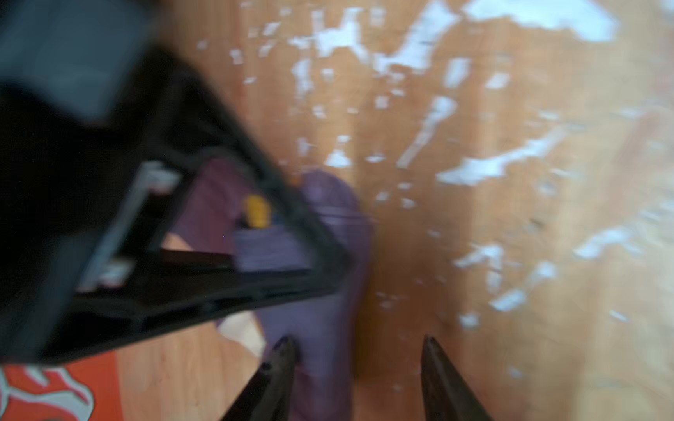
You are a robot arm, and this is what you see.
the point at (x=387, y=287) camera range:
5 inches
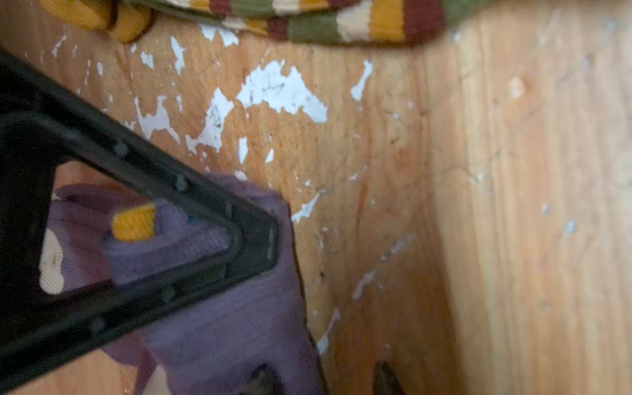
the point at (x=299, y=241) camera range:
4 inches
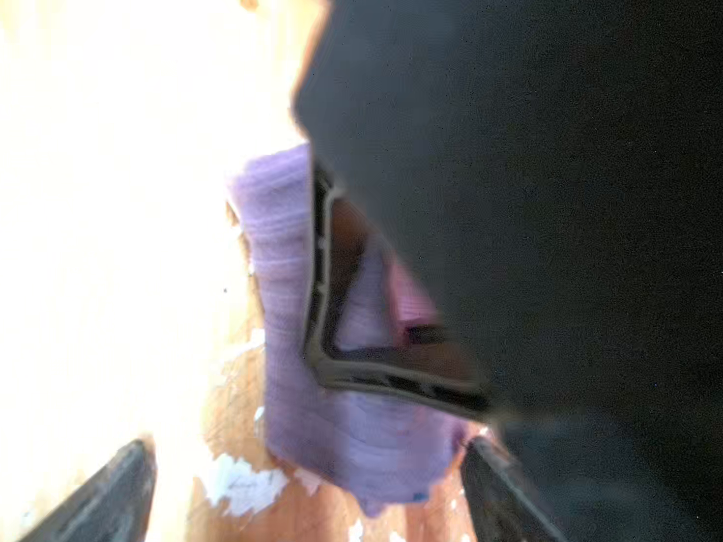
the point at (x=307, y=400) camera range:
4 inches
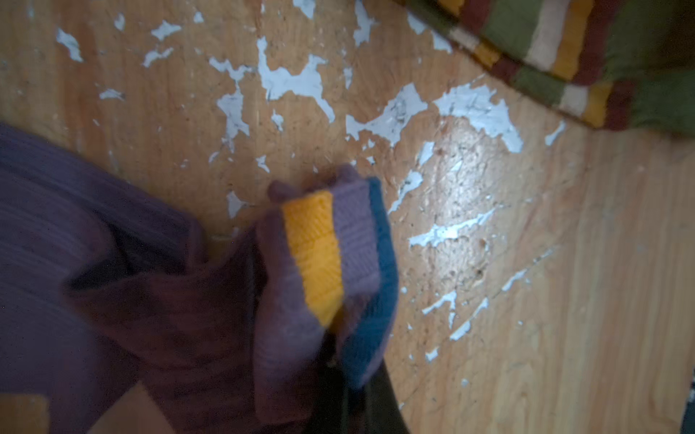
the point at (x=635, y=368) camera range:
4 inches
